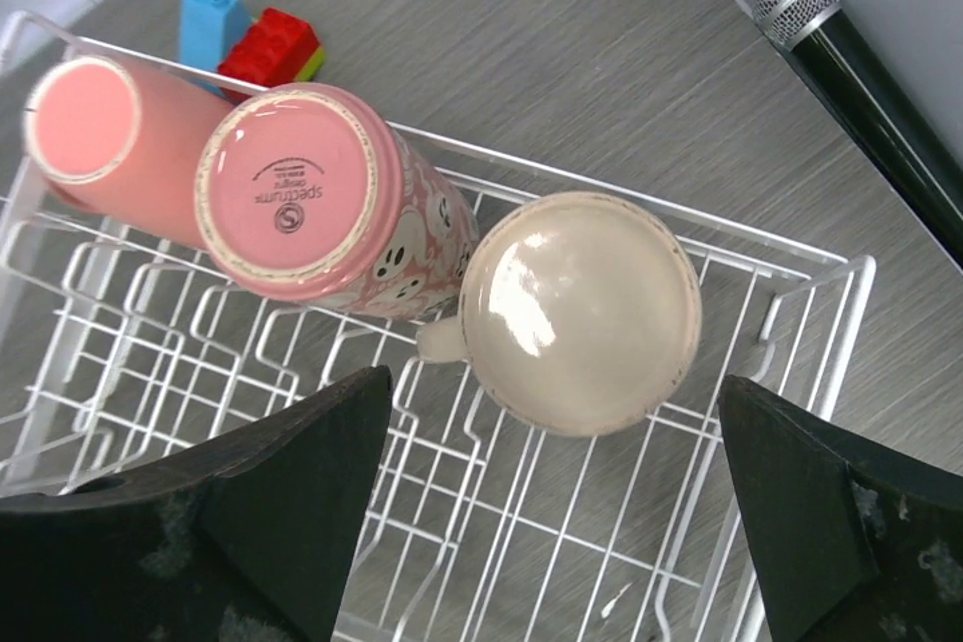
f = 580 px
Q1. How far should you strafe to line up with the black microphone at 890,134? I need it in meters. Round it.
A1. It's 0.20 meters right.

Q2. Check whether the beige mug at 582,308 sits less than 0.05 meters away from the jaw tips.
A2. yes

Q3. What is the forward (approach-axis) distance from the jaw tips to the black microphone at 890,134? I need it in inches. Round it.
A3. The black microphone at 890,134 is 9 inches ahead.

